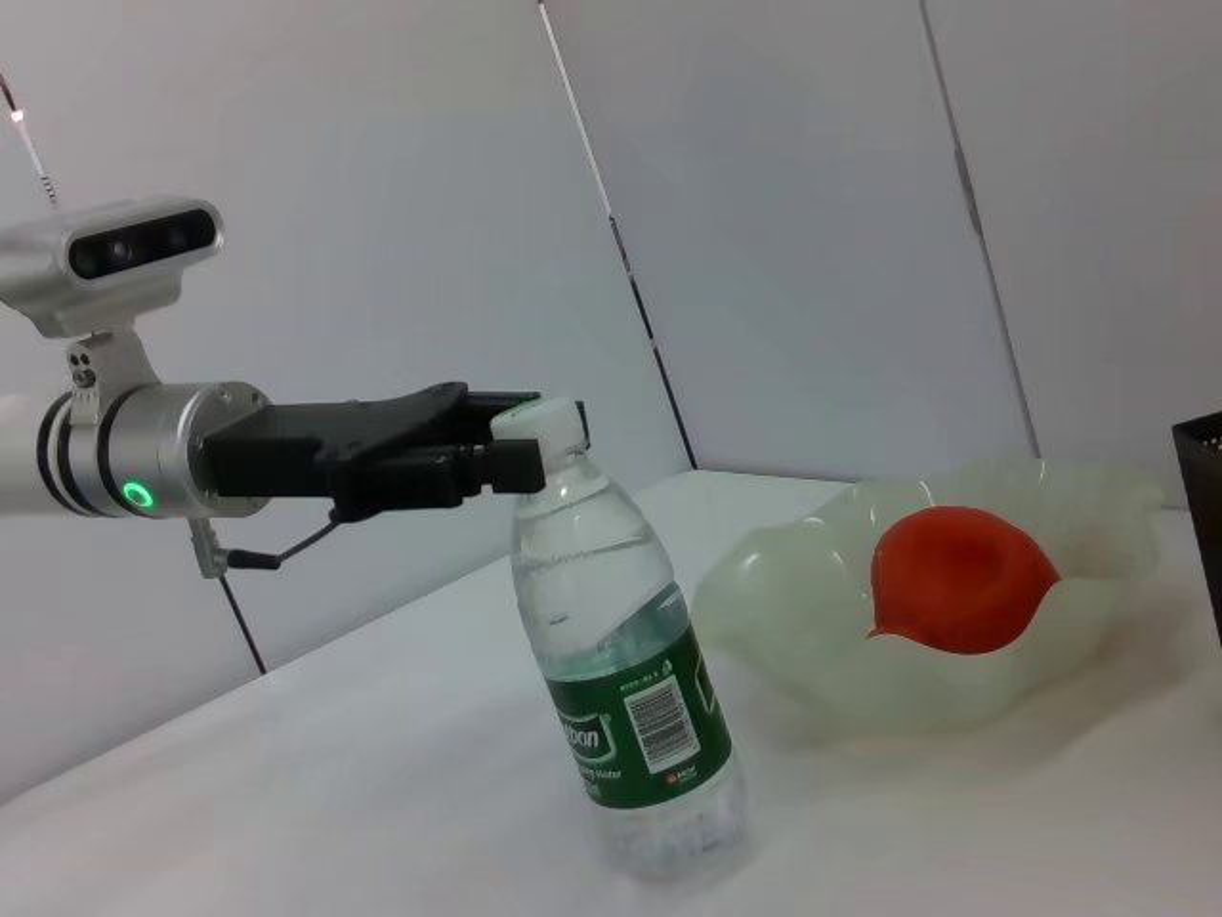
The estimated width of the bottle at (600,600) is 0.058m.
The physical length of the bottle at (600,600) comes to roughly 0.180m.
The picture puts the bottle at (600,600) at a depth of 0.414m.
